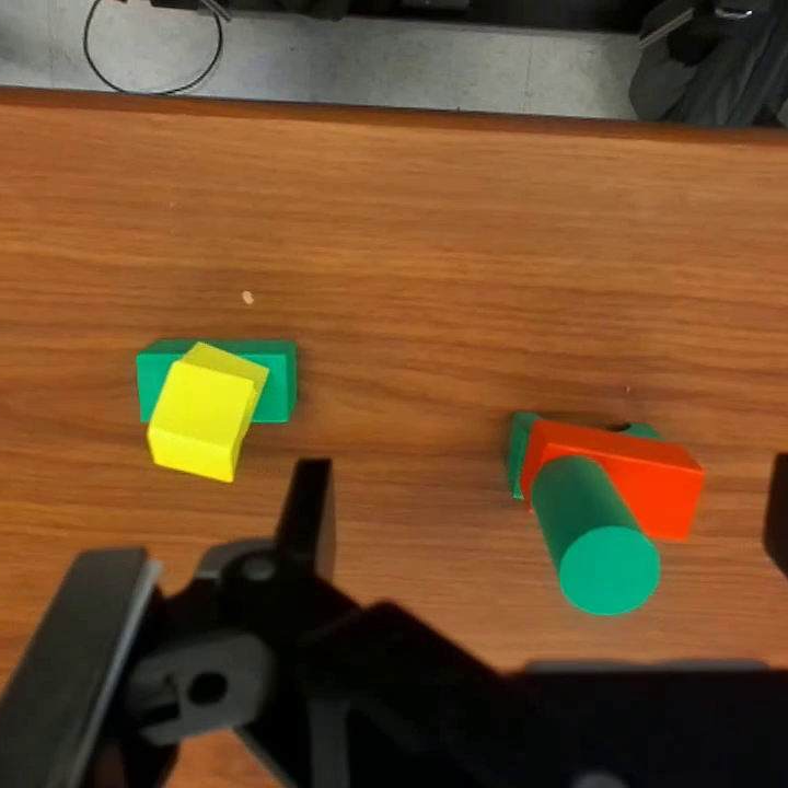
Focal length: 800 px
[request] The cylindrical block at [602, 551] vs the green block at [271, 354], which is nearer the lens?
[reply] cylindrical block
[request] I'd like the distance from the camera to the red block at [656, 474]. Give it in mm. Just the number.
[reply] 300
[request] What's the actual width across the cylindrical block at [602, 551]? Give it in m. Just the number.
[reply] 0.029
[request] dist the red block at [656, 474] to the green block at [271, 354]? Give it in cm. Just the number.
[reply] 15.7
